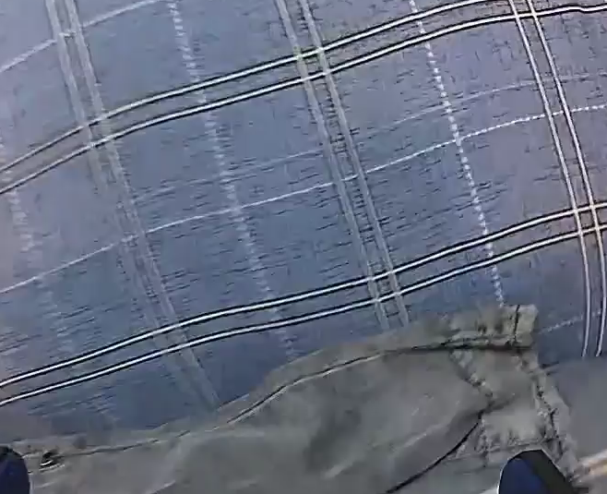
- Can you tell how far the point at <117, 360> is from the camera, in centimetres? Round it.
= 40
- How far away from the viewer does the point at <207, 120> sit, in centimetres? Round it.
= 38
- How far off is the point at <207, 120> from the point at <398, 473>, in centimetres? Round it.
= 28
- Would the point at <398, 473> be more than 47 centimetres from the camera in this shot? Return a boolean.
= false
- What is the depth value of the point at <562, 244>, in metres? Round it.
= 0.39
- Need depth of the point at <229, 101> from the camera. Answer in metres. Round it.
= 0.37
